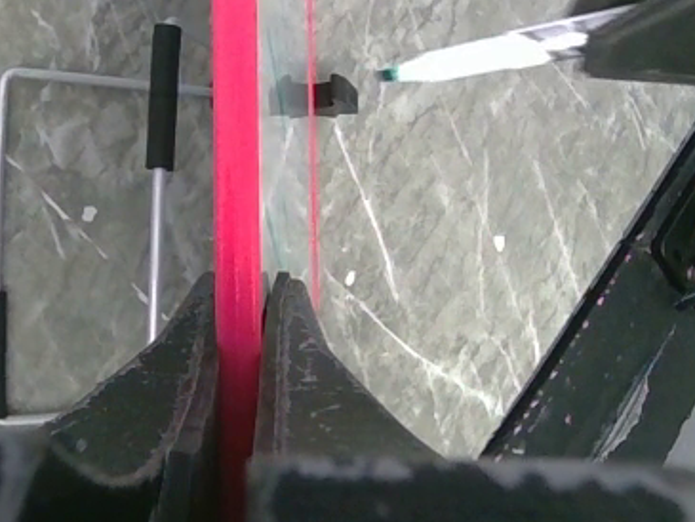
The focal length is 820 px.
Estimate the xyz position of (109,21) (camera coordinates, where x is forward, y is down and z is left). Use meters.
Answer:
(0.367, -0.111, 0.110)

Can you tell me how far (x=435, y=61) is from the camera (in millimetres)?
201

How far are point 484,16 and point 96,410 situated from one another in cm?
45.1

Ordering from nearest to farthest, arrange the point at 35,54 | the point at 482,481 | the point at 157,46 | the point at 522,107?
the point at 482,481
the point at 35,54
the point at 157,46
the point at 522,107

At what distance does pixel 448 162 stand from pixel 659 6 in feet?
0.932

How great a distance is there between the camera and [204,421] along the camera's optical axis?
85mm

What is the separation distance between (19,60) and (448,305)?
263mm

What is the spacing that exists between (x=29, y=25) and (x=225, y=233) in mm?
289

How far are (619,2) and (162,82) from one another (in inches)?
9.12

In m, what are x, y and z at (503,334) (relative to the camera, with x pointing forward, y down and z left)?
(0.497, 0.042, -0.091)

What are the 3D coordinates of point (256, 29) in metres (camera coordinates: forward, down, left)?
(0.109, -0.031, 0.012)

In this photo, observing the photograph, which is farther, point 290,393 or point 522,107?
point 522,107

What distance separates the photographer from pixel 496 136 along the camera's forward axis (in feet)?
1.625

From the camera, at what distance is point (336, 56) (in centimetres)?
43.4

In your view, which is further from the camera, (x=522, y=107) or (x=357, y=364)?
(x=522, y=107)

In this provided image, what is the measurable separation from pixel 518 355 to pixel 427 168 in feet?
0.418

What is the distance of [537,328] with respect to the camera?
1.680ft

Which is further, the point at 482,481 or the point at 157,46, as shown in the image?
the point at 157,46

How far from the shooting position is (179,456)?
72 mm

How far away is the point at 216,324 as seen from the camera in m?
0.109

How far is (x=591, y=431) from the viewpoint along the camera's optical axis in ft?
1.744

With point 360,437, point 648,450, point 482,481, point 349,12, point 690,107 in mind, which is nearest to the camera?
point 482,481

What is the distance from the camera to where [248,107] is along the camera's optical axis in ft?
0.351
